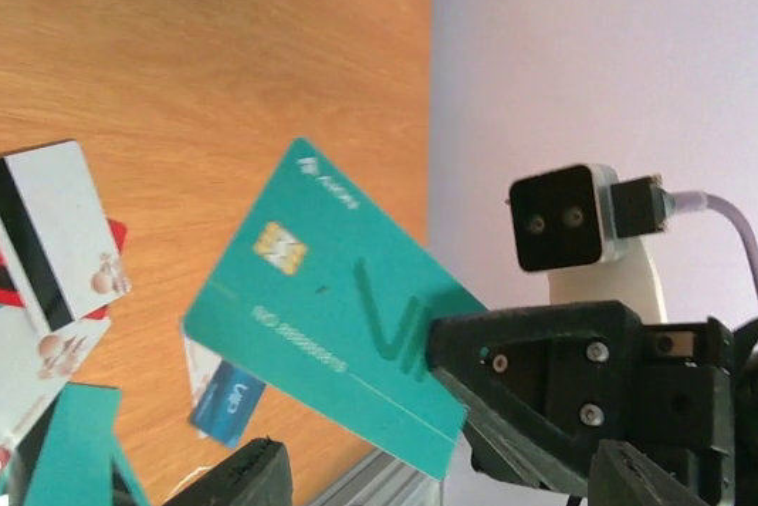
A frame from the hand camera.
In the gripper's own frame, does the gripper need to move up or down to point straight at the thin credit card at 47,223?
down
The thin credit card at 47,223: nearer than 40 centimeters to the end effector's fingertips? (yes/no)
yes
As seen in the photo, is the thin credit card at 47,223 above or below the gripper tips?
above
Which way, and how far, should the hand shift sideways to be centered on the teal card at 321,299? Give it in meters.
left 0.028 meters
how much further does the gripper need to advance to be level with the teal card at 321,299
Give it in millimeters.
roughly 42 millimeters
